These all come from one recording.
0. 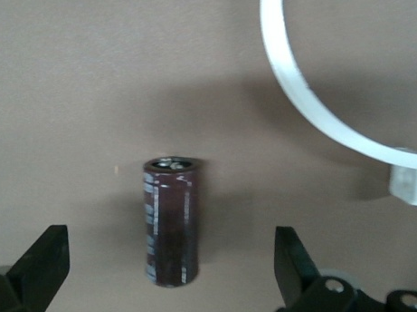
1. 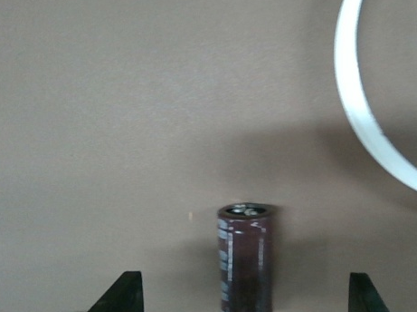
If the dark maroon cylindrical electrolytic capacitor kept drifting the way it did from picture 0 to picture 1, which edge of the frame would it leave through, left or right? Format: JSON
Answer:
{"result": "right"}
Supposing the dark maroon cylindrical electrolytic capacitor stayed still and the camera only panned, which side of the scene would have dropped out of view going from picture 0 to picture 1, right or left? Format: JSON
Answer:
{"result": "right"}
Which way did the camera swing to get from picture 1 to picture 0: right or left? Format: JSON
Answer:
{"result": "right"}
